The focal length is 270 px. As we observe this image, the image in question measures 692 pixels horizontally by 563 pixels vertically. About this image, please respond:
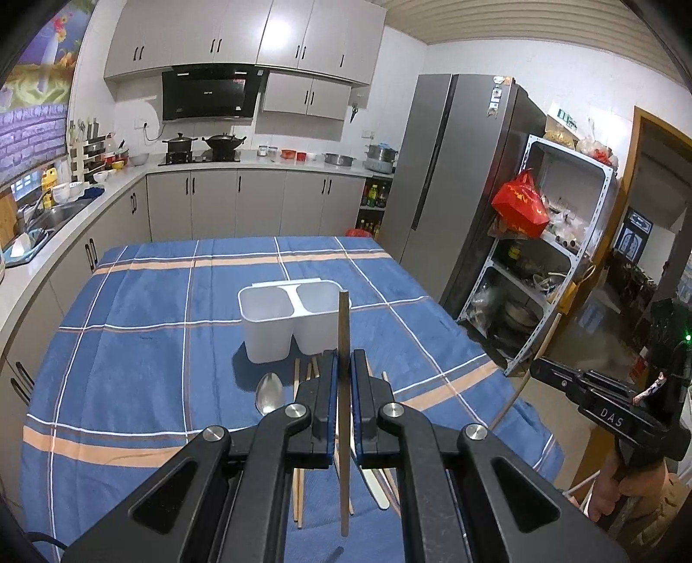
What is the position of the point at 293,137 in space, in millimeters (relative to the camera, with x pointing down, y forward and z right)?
(-1528, 2348, -520)

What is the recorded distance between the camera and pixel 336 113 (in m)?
2.130

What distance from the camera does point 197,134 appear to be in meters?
1.910

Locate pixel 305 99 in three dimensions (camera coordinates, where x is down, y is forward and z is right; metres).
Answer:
(-1.695, 1.928, -0.352)

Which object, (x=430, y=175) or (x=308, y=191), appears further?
(x=308, y=191)

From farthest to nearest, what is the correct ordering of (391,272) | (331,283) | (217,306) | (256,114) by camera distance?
(256,114), (391,272), (217,306), (331,283)

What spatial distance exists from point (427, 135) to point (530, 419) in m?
1.859

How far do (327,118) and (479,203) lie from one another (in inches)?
73.55

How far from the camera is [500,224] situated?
1.367 metres

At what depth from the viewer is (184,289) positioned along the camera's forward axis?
46.3 centimetres

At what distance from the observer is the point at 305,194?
2.239m

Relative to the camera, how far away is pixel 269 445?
0.063 metres

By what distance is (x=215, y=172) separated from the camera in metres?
1.787

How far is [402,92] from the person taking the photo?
242.8 centimetres

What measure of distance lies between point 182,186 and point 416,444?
2289 mm

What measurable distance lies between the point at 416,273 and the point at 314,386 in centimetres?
191.0

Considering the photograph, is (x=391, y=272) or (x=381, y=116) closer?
(x=391, y=272)
